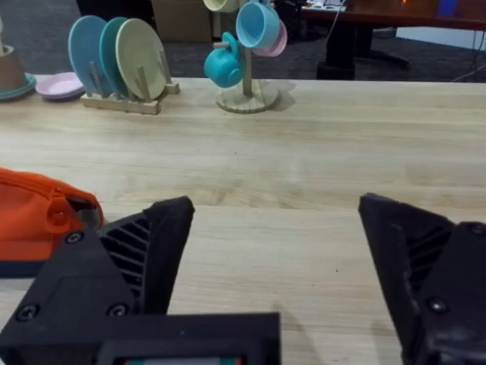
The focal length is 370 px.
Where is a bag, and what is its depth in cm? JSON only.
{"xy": [6, 219], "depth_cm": 30.9}
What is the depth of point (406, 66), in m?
2.65
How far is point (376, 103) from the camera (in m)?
0.57
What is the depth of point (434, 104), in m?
0.57
